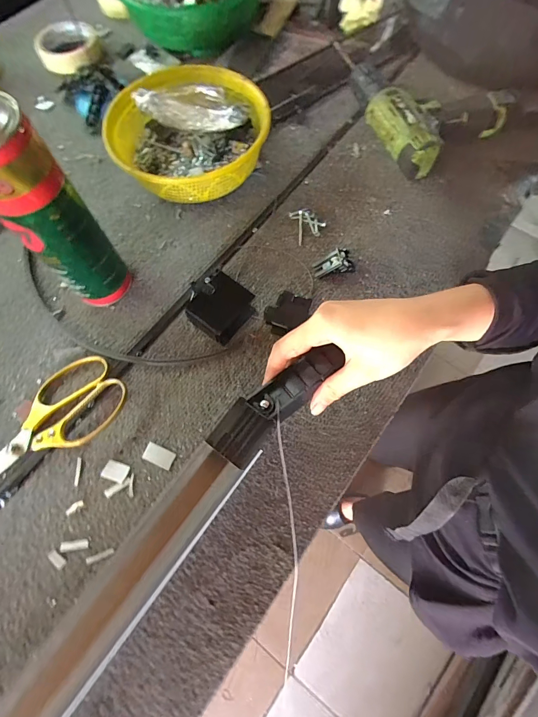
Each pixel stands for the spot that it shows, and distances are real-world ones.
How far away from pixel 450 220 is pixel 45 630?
1.989 feet

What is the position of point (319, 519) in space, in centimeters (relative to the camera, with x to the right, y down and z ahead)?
(4.8, 15.2, 33.7)

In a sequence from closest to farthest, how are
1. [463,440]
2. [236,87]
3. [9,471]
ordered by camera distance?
[9,471], [463,440], [236,87]

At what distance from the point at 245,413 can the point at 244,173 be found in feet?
1.01

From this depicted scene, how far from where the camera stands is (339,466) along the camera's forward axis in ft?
1.16

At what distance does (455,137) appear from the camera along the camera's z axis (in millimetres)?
466

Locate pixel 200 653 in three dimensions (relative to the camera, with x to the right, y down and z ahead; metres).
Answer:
(-0.057, 0.248, 0.299)

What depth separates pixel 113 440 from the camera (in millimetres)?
359

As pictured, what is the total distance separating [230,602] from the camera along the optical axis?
1.023 feet

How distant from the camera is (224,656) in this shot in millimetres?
297

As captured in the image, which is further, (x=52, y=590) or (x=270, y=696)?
(x=270, y=696)

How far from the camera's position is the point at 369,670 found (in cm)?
107.4

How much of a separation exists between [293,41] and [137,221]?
41.4cm

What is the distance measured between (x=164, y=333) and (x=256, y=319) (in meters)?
0.10

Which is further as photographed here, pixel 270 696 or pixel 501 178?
pixel 270 696

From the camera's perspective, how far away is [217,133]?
45.9 centimetres

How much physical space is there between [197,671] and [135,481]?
0.17 m

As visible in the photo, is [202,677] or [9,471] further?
[9,471]

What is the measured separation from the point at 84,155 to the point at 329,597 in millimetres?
1354

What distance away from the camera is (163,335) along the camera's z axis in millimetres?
400

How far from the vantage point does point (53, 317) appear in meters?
0.40

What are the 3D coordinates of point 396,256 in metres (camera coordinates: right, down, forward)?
(0.156, -0.125, 0.435)

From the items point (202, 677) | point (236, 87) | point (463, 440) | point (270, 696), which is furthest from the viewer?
point (270, 696)
